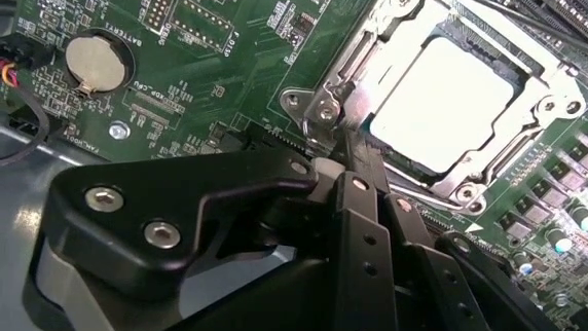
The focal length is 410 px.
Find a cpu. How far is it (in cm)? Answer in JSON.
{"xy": [444, 99], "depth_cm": 14.9}
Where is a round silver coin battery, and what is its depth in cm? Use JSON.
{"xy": [95, 61], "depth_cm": 14.2}
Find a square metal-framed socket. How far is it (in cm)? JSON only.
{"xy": [406, 10], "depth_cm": 13.6}
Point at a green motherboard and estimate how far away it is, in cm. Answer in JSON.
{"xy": [222, 45], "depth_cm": 14.6}
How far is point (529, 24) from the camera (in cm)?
14.2
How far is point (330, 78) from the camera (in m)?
0.148
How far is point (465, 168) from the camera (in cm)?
16.7
